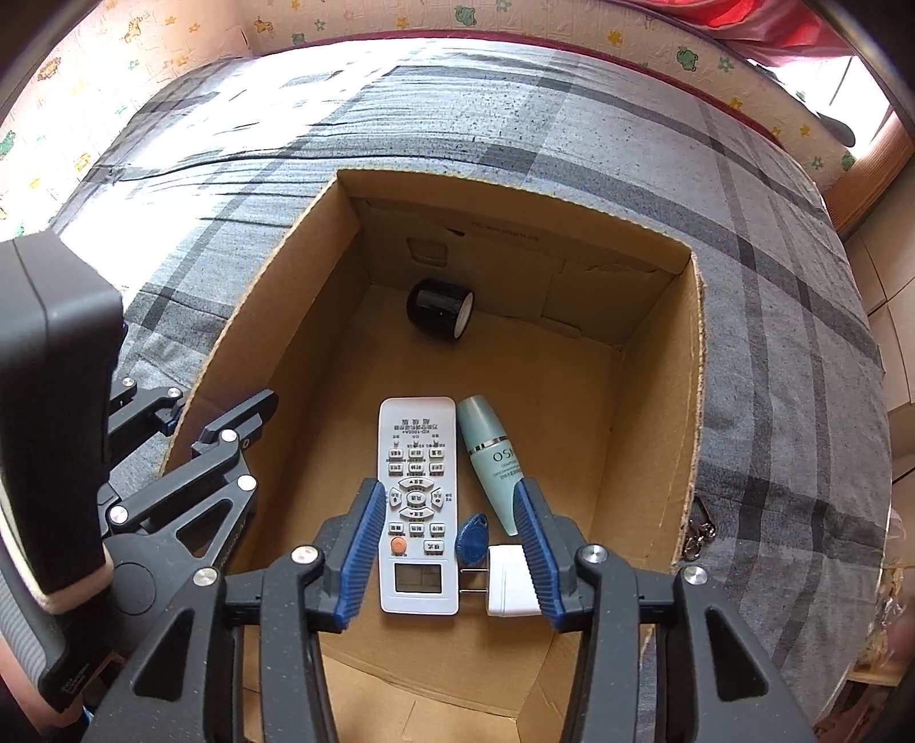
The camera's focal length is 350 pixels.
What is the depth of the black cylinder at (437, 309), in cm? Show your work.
True size ~ 4.0 cm
Endpoints: (430, 336), (445, 281)
Apparent size = sqrt((445 - 430)**2 + (336 - 281)**2) = 57 px
Depth = focal length * true size / apparent size = 350 * 4.0 / 57 = 24.6 cm
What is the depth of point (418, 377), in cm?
24.5
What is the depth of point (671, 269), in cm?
15.8
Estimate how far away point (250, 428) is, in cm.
14.6
